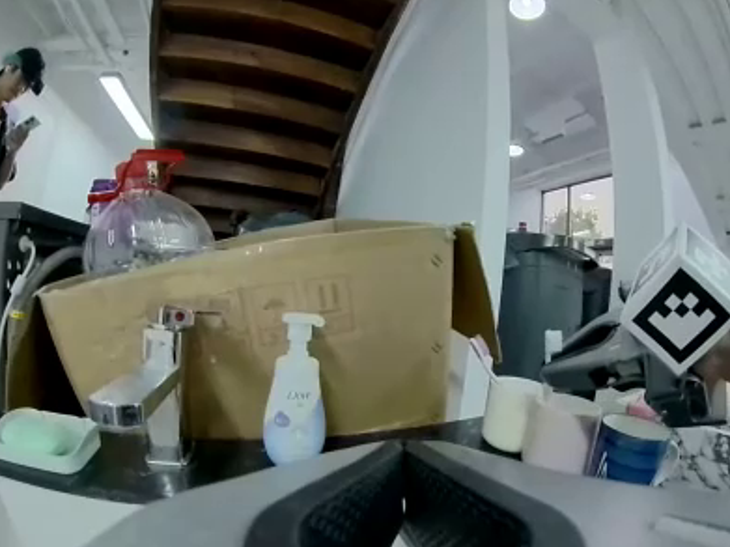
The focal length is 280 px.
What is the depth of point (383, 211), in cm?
137.8
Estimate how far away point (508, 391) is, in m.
0.364
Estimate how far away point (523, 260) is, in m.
0.925
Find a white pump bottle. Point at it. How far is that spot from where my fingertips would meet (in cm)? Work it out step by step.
Where the fingertips would meet: pixel (419, 435), depth: about 11.0 cm
White pump bottle: pixel (295, 404), depth: about 26.8 cm
Ahead = object depth - fingertip depth = 26.8 - 11.0 = 15.8 cm
Right of the fingertips: about -11.4 cm
Down from the fingertips: about 4.6 cm
Straight-line distance = sqrt(ahead^2 + right^2 + down^2) = sqrt(15.8^2 + (-11.4)^2 + 4.6^2) = 20.0 cm
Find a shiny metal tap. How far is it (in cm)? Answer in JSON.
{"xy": [148, 383], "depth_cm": 17.3}
